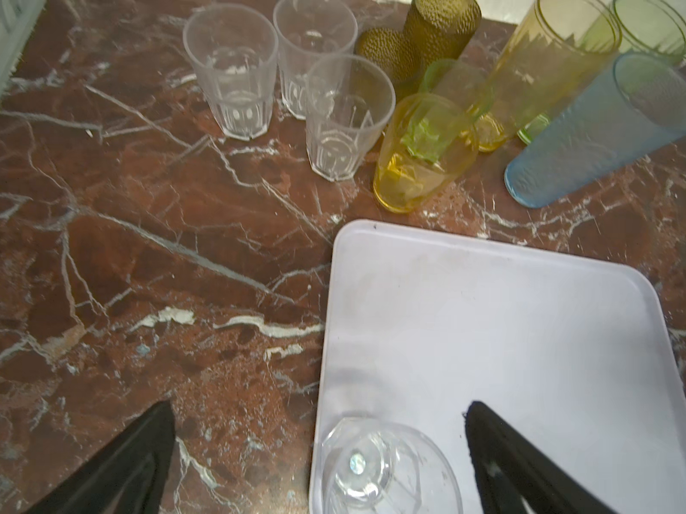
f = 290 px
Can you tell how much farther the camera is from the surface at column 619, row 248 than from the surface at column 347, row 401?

0.126 meters.

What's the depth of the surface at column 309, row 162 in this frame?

0.337 meters.

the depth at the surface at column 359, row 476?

0.250 meters.

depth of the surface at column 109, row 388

0.232 meters.

